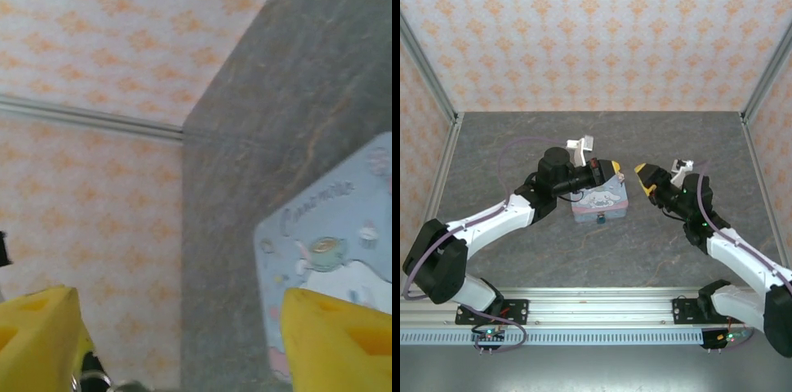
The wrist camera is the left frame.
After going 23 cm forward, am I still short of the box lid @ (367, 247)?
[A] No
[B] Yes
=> [A] No
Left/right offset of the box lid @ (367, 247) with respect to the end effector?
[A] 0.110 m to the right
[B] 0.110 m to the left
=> [A] 0.110 m to the right
